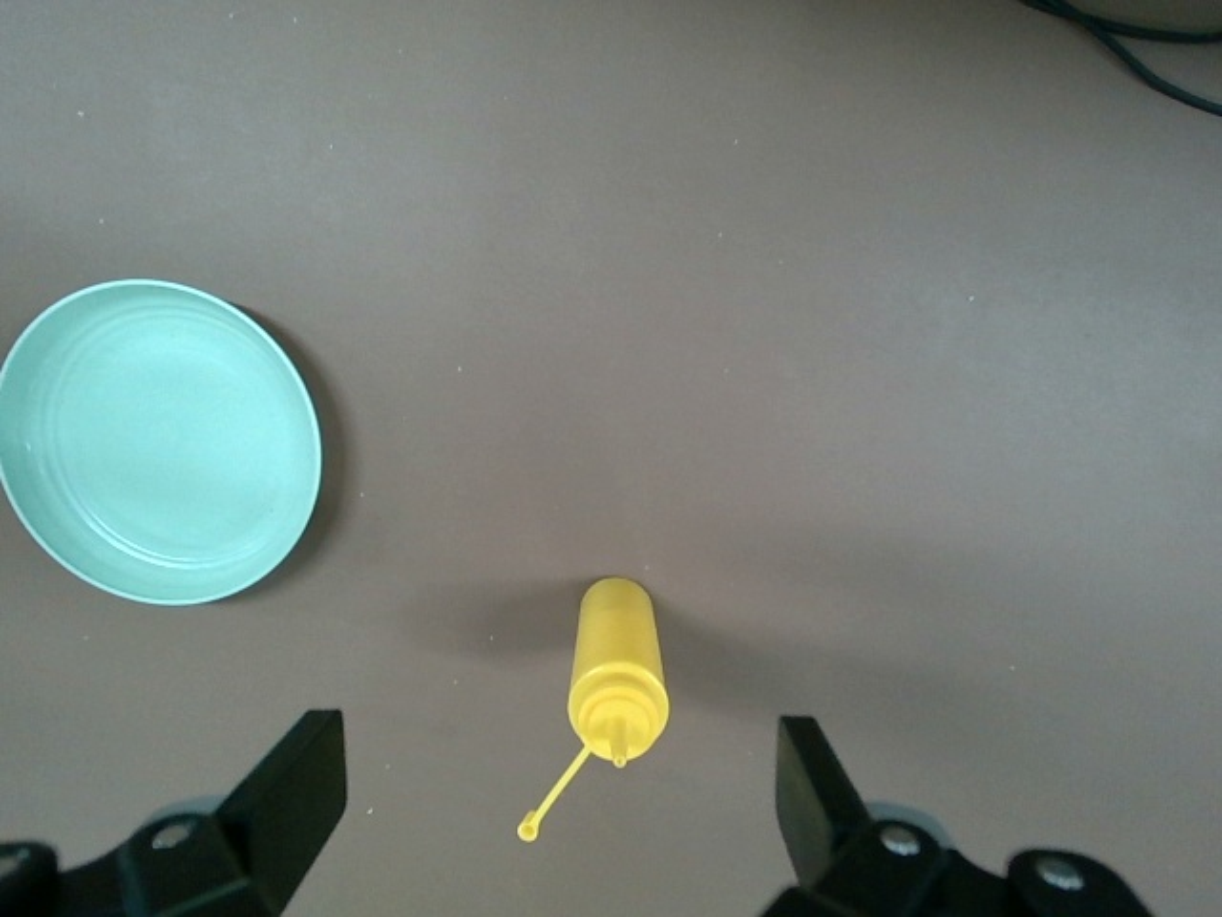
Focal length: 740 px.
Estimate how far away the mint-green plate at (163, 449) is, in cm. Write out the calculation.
Actual size: about 19.9 cm
Opposite edges: (160, 281), (160, 602)
Apparent size = 602 - 281 = 321 px
Distance = focal length * actual size / apparent size = 740 * 19.9 / 321 = 45.9 cm
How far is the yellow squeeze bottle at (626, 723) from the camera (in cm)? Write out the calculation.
Actual size: about 4.5 cm
Opposite edges: (567, 707), (659, 733)
Apparent size = sqrt((659 - 567)^2 + (733 - 707)^2) = 96 px
Distance = focal length * actual size / apparent size = 740 * 4.5 / 96 = 34.7 cm
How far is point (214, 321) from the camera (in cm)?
44.4
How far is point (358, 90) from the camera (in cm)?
43.3
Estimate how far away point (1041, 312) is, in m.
0.452
